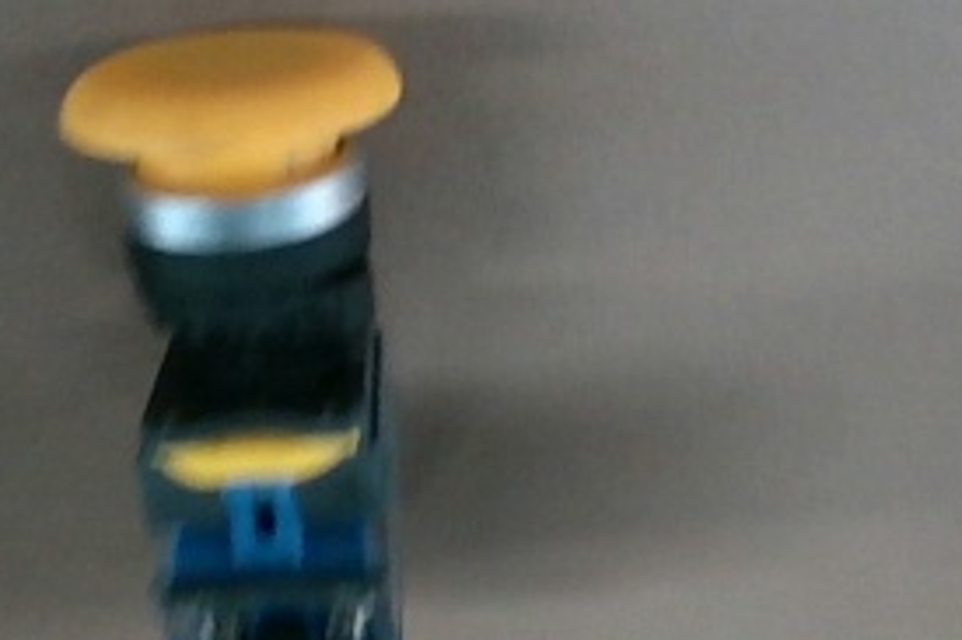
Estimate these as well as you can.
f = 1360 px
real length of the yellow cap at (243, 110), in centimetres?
3.7
